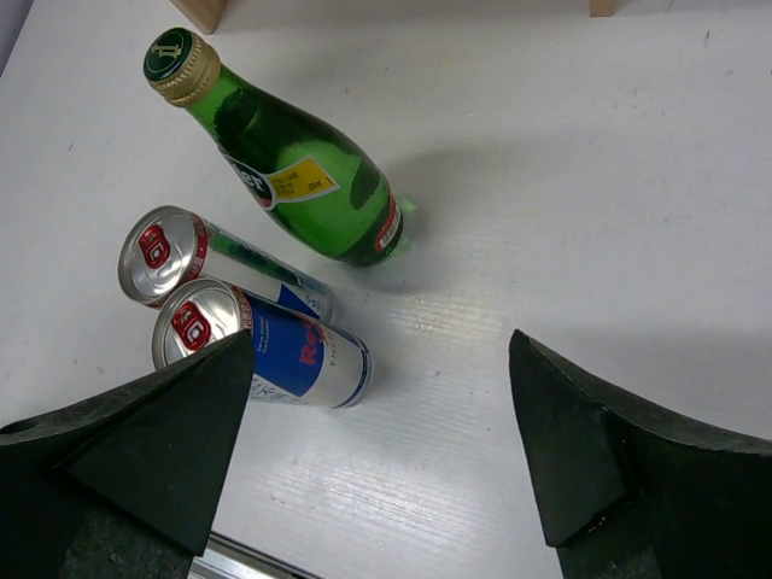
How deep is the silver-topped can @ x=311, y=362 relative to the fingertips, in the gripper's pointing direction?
I'd say 4.7 cm.
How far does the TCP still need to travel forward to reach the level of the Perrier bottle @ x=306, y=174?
11.3 cm along the approach axis.
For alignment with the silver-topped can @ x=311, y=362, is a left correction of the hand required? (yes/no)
Yes.
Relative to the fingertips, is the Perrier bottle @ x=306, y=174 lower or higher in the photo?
The Perrier bottle @ x=306, y=174 is higher in the photo.
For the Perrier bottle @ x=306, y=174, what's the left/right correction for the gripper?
From here, 4.0 cm to the left.
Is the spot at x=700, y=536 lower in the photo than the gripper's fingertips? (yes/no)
Yes.
